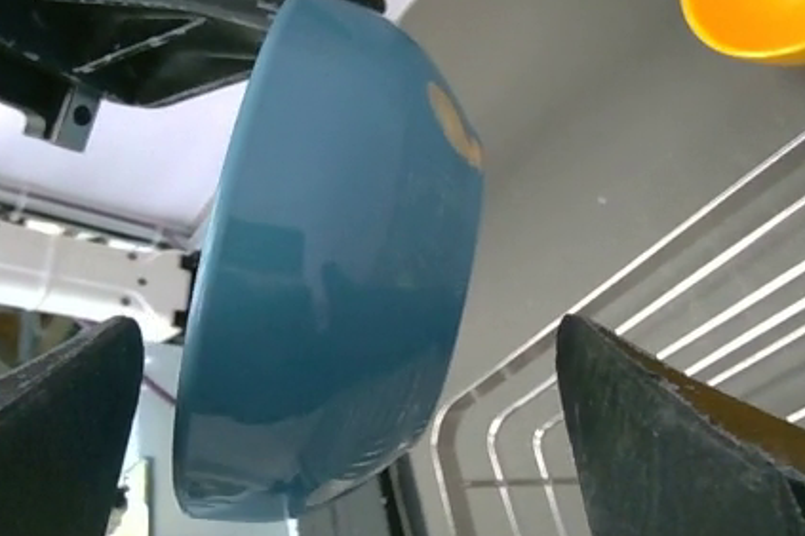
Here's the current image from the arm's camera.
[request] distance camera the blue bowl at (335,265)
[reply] About 11.9 cm
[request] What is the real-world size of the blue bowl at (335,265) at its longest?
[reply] About 9.7 cm
